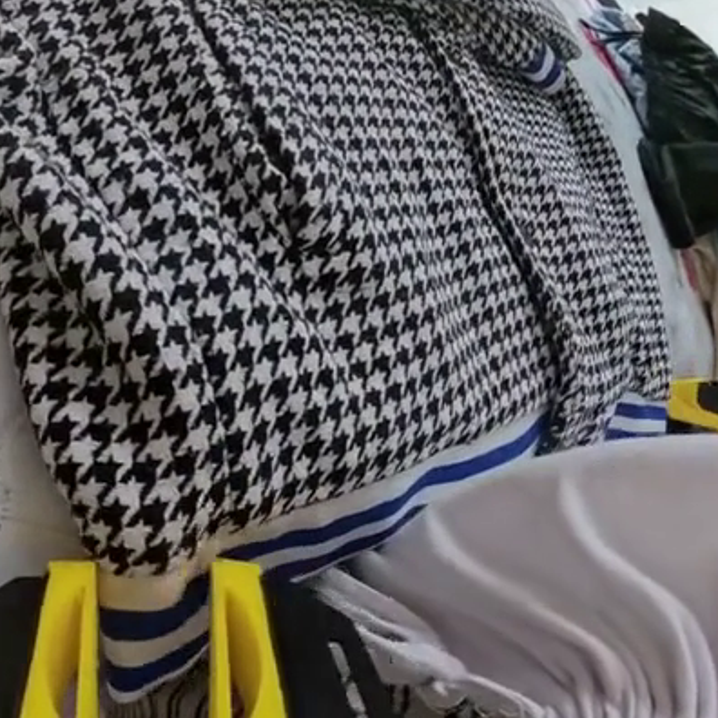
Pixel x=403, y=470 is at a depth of 246 millimetres.
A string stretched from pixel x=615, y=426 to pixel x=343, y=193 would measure 267 millimetres.
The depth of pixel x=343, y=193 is 236 millimetres.
